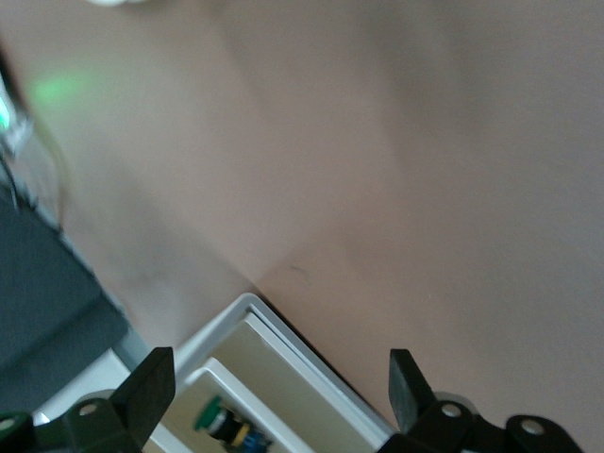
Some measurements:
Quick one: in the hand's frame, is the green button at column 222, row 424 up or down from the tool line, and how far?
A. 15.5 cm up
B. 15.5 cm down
B

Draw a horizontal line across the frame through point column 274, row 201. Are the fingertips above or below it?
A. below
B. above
A

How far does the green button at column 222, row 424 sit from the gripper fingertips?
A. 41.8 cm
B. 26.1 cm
B

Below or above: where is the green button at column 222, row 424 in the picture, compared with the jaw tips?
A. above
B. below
B

